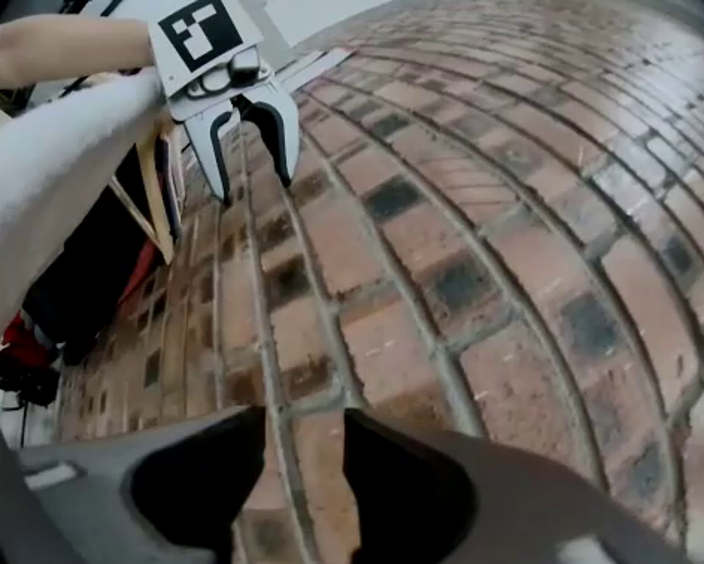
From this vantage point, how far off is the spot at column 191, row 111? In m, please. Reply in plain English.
Relative to the camera, the spot at column 191, row 111 sits at a depth of 0.15m.
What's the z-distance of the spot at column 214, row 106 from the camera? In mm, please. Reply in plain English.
Relative to the camera, the spot at column 214, row 106 sits at a depth of 157mm.
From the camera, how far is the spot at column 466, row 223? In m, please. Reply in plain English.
The spot at column 466, row 223 lies at roughly 0.17m from the camera.
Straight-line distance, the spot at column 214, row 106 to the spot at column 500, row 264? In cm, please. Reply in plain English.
The 3D distance between the spot at column 214, row 106 and the spot at column 500, row 264 comes to 27cm.
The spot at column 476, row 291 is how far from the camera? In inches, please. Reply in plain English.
In camera coordinates, the spot at column 476, row 291 has a depth of 6in.
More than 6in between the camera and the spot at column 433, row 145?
Yes
